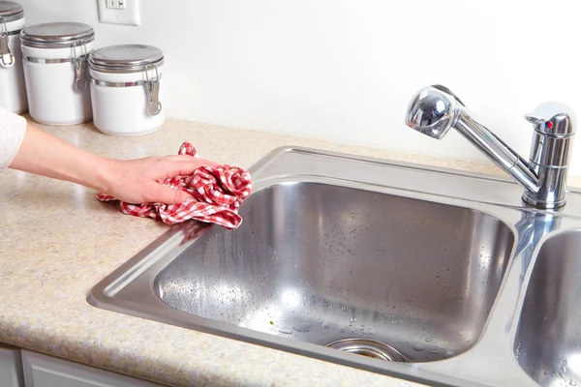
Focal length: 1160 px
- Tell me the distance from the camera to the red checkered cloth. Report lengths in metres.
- 1.43 m.
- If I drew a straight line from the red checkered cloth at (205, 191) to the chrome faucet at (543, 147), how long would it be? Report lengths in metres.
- 0.42 m.
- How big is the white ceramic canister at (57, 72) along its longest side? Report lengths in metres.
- 0.15 m.
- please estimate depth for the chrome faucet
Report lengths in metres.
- 1.43 m.
